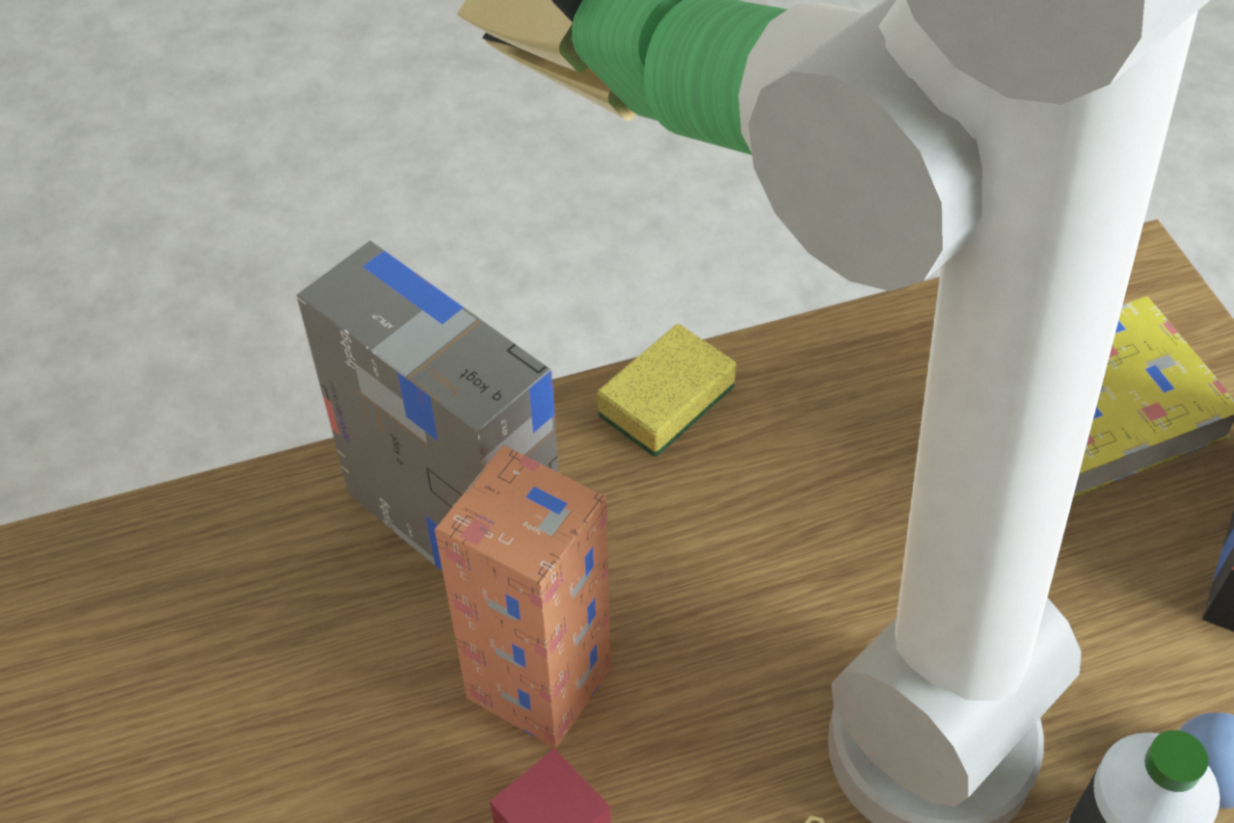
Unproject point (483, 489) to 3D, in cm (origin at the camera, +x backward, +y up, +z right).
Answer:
(-84.3, -4.3, -7.3)

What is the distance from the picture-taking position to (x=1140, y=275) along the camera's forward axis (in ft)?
3.950

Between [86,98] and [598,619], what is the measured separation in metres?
1.915

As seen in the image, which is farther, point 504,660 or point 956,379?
point 504,660

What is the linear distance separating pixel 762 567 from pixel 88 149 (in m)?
1.762

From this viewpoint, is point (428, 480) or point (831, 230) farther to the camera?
point (428, 480)

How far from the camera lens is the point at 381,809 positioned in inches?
37.15

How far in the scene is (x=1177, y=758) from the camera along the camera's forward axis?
819 millimetres

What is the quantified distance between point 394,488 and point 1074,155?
57.3 centimetres

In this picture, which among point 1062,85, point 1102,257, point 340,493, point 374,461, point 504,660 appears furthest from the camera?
point 340,493

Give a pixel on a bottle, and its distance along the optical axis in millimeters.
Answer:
(1151, 783), 828 millimeters

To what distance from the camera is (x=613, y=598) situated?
3.386 ft

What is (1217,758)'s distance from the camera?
903 mm

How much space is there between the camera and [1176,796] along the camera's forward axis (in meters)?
0.824

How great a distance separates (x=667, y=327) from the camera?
87.00 inches

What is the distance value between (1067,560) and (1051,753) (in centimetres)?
14.5

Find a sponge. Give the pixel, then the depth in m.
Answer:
(666, 389), 1.102 m

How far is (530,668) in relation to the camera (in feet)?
2.934

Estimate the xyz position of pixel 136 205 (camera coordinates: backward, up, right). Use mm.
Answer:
(-2367, 317, -739)
